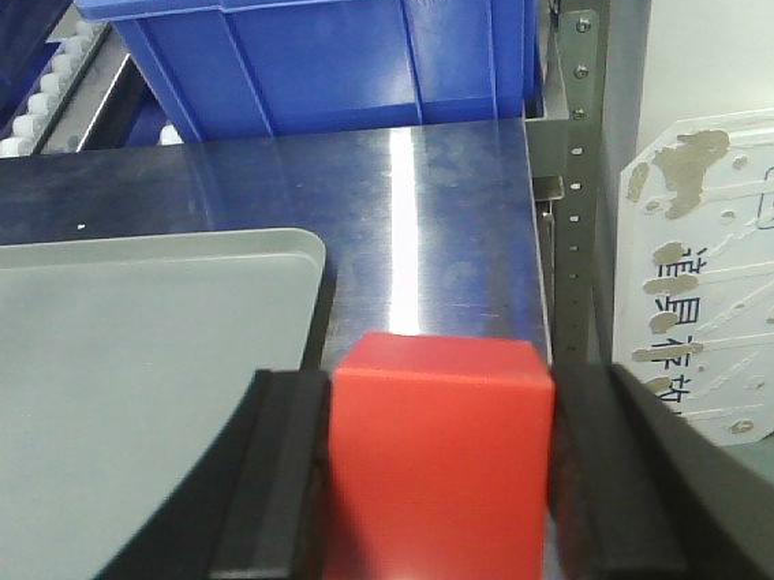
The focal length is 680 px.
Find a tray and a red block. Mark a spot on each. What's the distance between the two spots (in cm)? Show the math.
Tray: pixel (137, 362), depth ≈ 41.1 cm
Red block: pixel (440, 471), depth ≈ 10.1 cm
Gap in the image plane ≈ 18.6 cm
Depth gap = 41.1 - 10.1 = 31.0 cm
Straight-line distance = √(gap in the image plane² + depth gap²) = √(18.6² + 31.0²) = 36.2 cm
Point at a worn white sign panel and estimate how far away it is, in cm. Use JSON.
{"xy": [737, 294], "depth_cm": 98.2}
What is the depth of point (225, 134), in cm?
59.5
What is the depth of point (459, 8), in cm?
50.0
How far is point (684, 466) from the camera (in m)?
0.08
